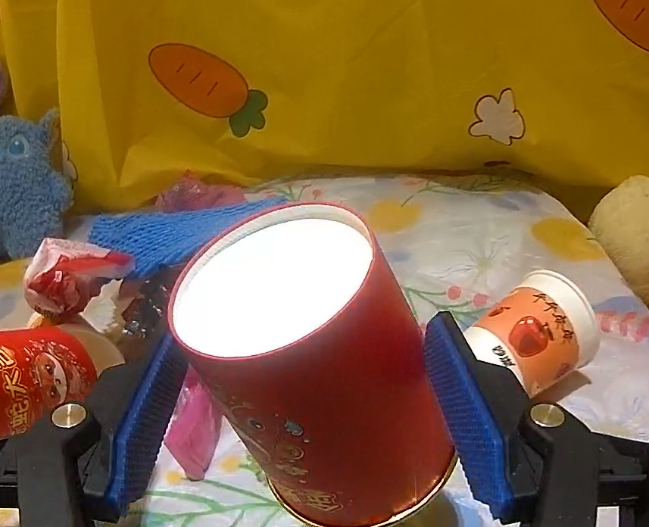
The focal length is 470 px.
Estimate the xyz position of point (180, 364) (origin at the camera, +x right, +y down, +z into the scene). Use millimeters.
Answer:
(-34, 25, 107)

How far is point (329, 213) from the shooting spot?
11.8cm

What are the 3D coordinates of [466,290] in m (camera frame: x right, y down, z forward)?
(0.114, 0.023, 0.366)

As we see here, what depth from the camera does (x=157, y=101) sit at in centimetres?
53.2

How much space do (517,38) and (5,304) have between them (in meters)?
0.607

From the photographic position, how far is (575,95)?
456mm

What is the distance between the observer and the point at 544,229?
41.7cm

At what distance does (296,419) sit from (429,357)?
0.036m

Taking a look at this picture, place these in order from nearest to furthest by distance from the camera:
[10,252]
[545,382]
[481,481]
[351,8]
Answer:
[481,481] < [545,382] < [351,8] < [10,252]

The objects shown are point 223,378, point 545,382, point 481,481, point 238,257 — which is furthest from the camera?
point 545,382

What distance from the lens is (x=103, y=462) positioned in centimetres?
6.7

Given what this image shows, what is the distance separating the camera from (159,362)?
0.310ft

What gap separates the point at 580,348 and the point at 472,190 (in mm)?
290

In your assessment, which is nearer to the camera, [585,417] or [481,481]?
[481,481]

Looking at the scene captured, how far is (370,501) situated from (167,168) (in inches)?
19.50

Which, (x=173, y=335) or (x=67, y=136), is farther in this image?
(x=67, y=136)

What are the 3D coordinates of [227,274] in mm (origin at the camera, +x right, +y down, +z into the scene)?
(-24, 3, 115)

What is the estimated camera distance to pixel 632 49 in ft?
1.423

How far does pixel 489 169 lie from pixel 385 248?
0.183 m

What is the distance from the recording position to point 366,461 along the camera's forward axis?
0.369ft

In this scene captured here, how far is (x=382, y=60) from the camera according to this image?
430 millimetres

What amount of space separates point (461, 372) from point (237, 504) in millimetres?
185

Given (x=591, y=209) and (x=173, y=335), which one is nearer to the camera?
(x=173, y=335)
